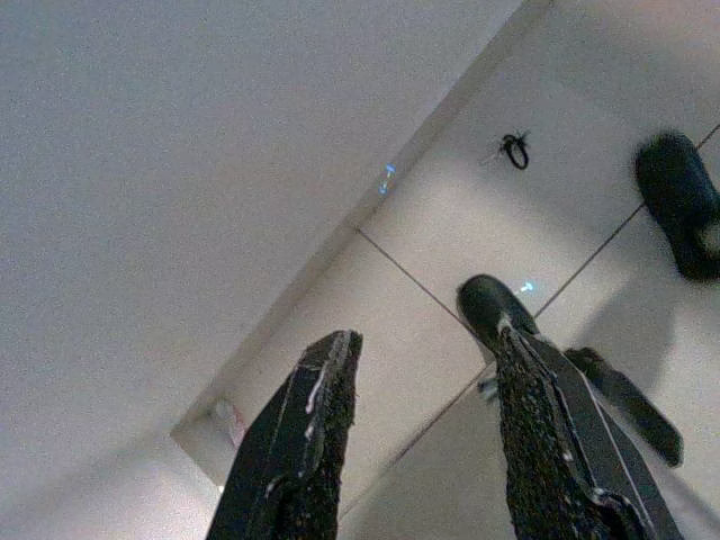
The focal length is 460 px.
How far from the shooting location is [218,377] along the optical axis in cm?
66.3

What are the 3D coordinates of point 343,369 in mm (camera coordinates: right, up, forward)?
(-4, -21, 96)

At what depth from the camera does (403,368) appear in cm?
69.2

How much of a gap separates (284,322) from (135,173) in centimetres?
49.3

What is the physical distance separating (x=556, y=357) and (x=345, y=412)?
0.045 metres

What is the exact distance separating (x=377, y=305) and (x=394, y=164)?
218 mm

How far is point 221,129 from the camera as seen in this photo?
0.289m

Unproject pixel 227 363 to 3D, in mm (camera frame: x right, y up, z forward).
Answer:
(-193, -135, 651)

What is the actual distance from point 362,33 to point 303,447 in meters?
0.327

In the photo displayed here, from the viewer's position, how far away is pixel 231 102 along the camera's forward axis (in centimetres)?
27.8

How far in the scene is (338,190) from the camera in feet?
1.719

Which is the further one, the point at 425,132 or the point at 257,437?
the point at 425,132

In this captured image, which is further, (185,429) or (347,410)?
(185,429)

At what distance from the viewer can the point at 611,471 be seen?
67mm

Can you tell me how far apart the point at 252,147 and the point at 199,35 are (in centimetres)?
11.0

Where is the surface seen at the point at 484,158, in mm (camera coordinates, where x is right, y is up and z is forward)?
(173, 159, 655)

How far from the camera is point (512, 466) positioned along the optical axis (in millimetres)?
95

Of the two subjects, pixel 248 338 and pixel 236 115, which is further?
pixel 248 338

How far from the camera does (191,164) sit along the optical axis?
29.3cm

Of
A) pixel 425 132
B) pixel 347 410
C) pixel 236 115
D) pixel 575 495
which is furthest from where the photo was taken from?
pixel 425 132

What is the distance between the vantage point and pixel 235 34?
242 mm

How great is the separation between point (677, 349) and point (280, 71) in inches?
24.02

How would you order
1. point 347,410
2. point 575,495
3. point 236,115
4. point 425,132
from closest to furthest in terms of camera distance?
point 575,495 < point 347,410 < point 236,115 < point 425,132
